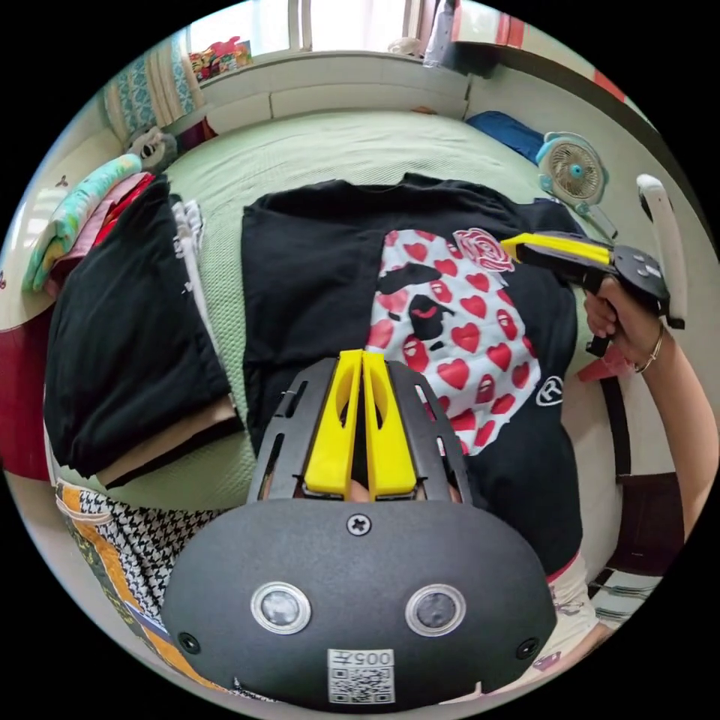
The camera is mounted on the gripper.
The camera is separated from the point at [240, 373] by twenty-three centimetres.
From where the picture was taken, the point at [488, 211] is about thirty-two centimetres away.
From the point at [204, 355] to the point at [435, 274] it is thirty-one centimetres.
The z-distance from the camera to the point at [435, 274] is twenty-eight centimetres.
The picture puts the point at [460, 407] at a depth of twenty-three centimetres.
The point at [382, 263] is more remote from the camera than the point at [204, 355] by nine centimetres.
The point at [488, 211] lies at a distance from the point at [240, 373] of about fifty-three centimetres.
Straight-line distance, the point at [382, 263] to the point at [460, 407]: twenty-two centimetres.
